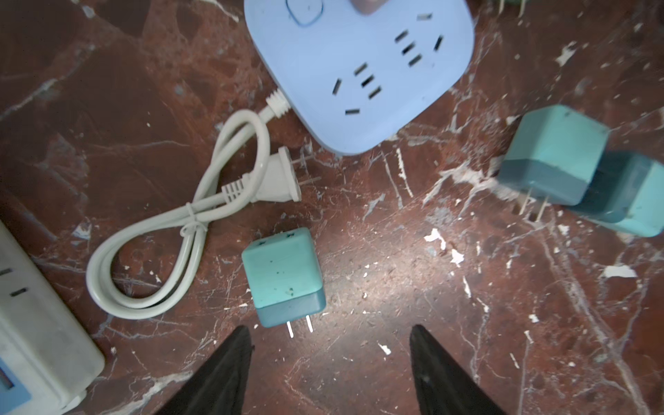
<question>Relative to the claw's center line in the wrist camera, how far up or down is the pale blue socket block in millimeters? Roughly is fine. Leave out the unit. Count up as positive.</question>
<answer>95</answer>
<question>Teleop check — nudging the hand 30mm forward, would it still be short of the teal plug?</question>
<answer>yes</answer>
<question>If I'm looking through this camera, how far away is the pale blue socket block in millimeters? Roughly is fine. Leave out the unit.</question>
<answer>117</answer>
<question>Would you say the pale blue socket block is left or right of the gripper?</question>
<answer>right</answer>
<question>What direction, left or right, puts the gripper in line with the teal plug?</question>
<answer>left</answer>
